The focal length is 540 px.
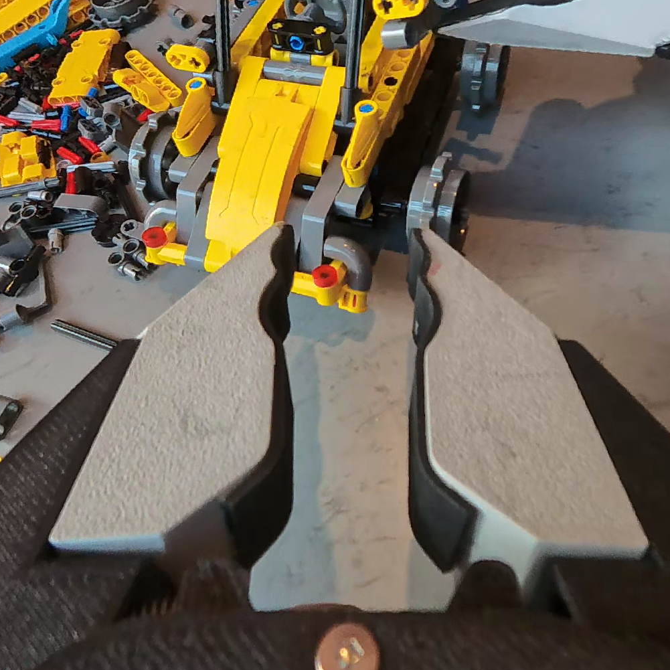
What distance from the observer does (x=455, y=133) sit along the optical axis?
226mm

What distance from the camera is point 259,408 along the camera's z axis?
0.083m

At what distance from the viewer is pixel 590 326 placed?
0.178m

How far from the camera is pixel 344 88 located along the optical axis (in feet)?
0.551

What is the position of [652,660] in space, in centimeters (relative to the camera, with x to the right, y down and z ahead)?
(3.1, 3.0, 5.4)

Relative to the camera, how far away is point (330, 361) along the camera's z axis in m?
0.189

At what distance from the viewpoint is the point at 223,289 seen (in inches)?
4.18

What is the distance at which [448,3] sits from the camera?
13.8 centimetres

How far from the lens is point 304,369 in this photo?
0.190 m

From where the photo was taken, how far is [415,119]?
203mm

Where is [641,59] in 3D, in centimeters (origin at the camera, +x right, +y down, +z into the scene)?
(14.0, -12.6, 22.6)
